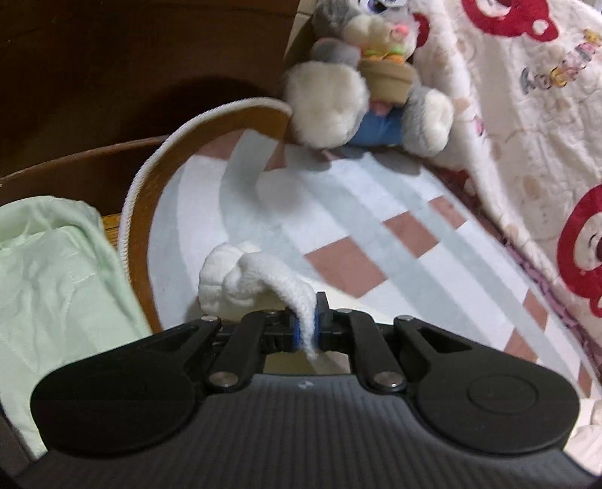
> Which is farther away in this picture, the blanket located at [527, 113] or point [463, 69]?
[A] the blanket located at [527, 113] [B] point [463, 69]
[B]
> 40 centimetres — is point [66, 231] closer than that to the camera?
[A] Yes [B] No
[A]
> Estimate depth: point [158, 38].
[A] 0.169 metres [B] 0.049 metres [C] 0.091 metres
[A]
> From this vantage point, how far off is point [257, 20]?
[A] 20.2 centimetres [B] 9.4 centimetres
[A]
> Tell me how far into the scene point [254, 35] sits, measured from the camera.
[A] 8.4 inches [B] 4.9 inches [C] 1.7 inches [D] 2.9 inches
[A]
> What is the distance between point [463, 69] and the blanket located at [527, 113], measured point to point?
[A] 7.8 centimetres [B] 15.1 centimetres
[B]
